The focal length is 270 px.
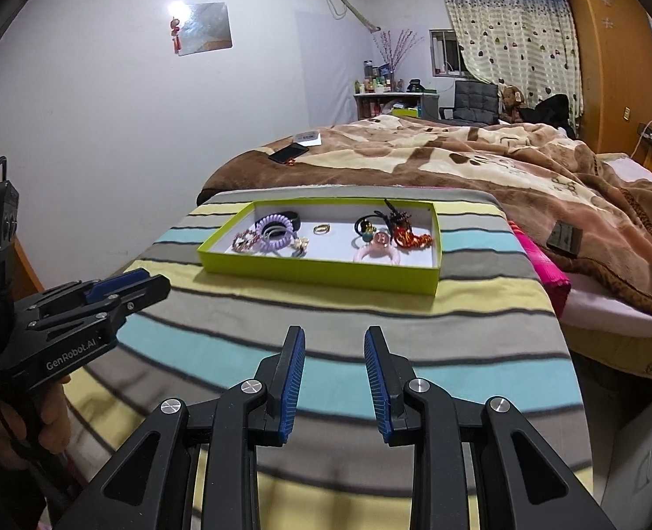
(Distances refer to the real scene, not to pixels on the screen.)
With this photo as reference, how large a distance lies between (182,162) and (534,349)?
1730 mm

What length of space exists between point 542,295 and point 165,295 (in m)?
0.343

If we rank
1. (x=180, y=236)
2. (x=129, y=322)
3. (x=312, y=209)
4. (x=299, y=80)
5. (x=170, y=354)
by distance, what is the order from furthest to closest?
(x=299, y=80) > (x=180, y=236) > (x=312, y=209) > (x=129, y=322) > (x=170, y=354)

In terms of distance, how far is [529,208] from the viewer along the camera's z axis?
0.508 metres

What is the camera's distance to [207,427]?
0.064 metres

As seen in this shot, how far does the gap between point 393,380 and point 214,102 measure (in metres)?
1.817

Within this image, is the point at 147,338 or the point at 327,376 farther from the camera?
the point at 147,338

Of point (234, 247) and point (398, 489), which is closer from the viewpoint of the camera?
point (398, 489)

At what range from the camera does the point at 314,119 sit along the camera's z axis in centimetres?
204.4

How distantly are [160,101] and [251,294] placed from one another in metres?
1.537

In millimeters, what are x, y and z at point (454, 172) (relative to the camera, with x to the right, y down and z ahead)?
(384, -279, 714)

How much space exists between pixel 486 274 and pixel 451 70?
9.025 feet

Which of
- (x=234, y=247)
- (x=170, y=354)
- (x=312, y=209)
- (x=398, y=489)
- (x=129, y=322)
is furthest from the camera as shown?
(x=312, y=209)

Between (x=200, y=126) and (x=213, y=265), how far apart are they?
1.498 metres

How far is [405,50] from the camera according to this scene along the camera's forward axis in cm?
203.6

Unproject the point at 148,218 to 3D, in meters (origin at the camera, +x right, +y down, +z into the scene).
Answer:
(-1.046, -0.274, 1.321)

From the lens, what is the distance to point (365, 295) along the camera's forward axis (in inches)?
10.09

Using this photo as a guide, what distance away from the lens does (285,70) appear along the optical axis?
1645mm

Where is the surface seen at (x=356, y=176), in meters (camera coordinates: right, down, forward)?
(0.081, -0.238, 0.699)

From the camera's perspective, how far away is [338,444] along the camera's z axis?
0.474 ft

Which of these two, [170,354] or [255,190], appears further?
[255,190]

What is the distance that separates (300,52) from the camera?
1663 millimetres

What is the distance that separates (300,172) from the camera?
808 mm
